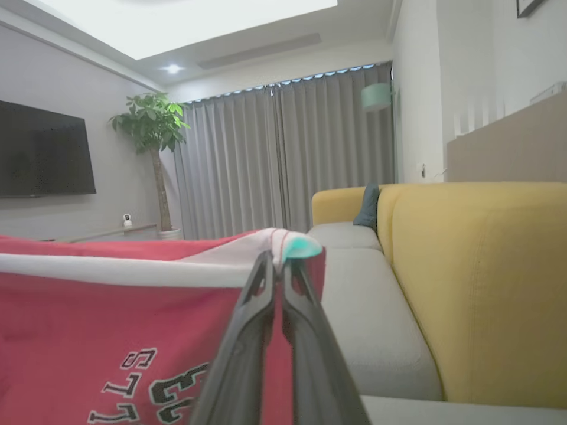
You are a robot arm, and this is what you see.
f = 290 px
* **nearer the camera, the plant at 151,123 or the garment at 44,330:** the garment
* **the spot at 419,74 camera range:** 2.17 meters
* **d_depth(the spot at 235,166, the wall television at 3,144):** 2.01 meters
